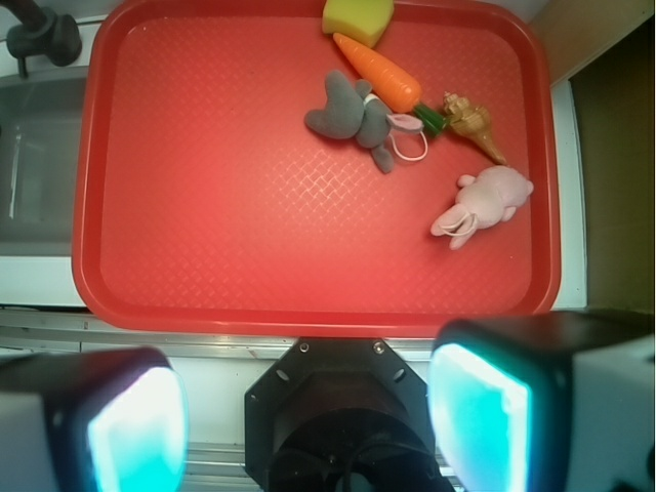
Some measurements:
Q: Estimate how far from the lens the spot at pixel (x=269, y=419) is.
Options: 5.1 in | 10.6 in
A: 10.6 in
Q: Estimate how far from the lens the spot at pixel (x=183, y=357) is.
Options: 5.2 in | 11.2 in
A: 11.2 in
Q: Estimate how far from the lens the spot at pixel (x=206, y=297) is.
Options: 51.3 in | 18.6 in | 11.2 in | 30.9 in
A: 11.2 in
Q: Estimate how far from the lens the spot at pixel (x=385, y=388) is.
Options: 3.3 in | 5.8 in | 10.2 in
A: 10.2 in
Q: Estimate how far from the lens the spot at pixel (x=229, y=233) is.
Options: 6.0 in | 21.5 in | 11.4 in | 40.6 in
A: 11.4 in
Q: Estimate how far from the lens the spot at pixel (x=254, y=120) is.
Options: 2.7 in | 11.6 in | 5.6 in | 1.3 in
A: 11.6 in
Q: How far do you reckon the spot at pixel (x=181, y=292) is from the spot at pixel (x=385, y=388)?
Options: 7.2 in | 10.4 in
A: 7.2 in
